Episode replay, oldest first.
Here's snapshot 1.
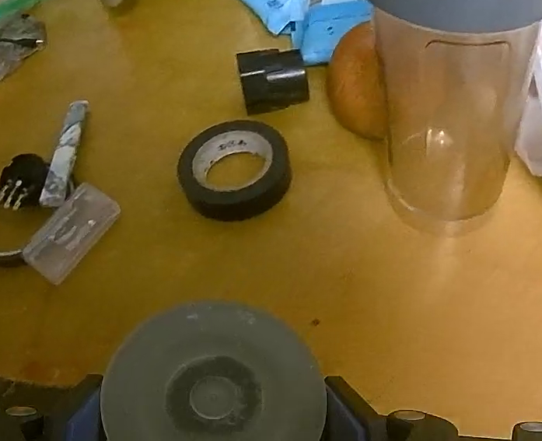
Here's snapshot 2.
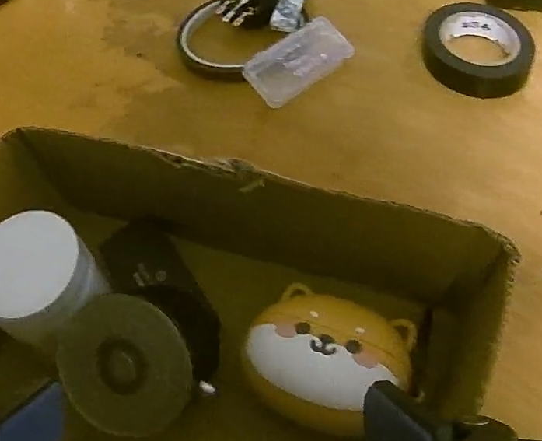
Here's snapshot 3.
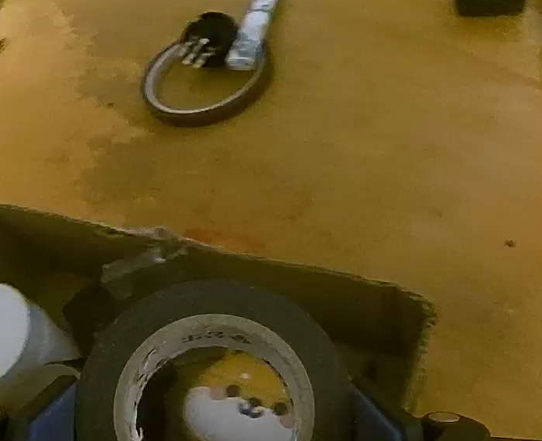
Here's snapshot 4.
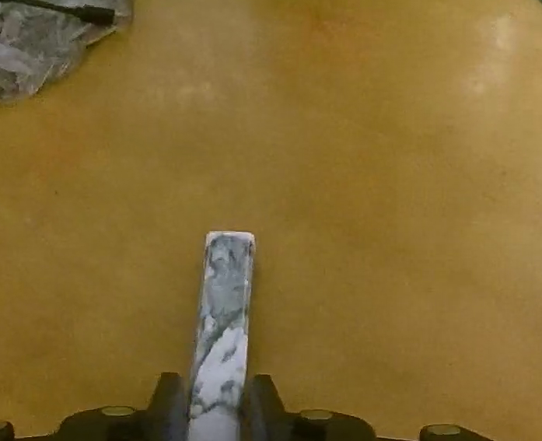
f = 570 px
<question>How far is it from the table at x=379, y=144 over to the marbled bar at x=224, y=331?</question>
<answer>92 mm</answer>
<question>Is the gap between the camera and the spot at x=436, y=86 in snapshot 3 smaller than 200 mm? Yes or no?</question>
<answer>no</answer>
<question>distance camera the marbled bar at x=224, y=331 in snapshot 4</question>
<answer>167 mm</answer>
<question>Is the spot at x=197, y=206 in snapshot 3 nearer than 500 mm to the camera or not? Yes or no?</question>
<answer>yes</answer>
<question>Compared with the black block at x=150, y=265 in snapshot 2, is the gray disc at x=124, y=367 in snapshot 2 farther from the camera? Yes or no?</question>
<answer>no</answer>
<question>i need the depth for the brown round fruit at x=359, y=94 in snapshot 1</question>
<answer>354 mm</answer>
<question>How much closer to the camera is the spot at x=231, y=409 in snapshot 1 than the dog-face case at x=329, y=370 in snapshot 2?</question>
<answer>90 mm</answer>
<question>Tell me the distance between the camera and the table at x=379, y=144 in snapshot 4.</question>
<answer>212 mm</answer>
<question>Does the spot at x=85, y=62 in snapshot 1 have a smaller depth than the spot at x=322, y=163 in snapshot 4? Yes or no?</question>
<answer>no</answer>
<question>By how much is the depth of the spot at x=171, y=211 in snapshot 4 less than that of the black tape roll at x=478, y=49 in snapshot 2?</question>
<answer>147 mm</answer>
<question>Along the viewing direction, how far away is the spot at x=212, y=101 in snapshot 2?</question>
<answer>356 mm</answer>
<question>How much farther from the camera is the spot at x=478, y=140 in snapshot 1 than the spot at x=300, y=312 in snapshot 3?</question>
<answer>127 mm</answer>
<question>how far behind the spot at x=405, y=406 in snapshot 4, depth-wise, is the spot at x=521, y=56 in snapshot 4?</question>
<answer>62 mm</answer>
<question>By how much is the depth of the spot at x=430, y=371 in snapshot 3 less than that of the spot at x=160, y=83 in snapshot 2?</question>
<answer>117 mm</answer>
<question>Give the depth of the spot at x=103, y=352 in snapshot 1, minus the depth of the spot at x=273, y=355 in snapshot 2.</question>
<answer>103 mm</answer>
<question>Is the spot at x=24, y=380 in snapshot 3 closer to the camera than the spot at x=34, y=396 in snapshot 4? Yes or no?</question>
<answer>no</answer>
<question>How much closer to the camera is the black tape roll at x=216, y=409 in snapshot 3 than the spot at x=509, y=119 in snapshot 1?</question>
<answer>44 mm</answer>
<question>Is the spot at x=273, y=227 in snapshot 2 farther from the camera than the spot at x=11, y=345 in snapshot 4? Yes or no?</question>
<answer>yes</answer>
